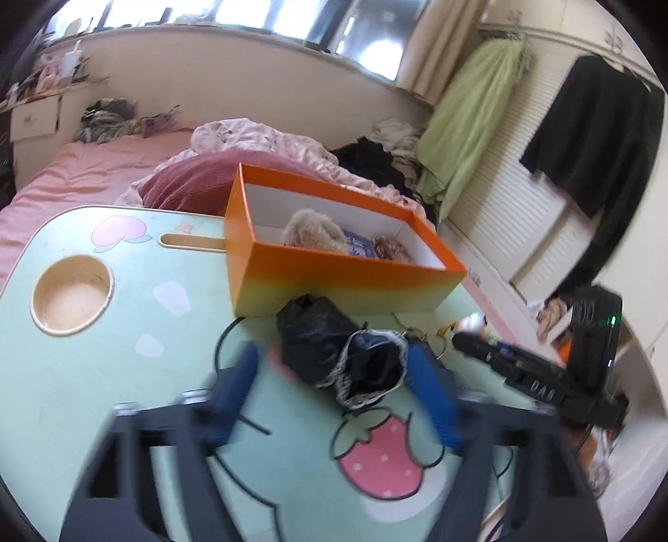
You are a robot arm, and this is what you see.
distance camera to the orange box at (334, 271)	175 millimeters
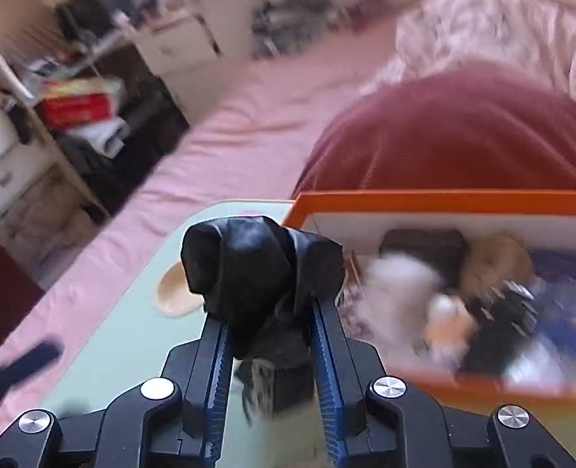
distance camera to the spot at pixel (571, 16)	495 millimeters
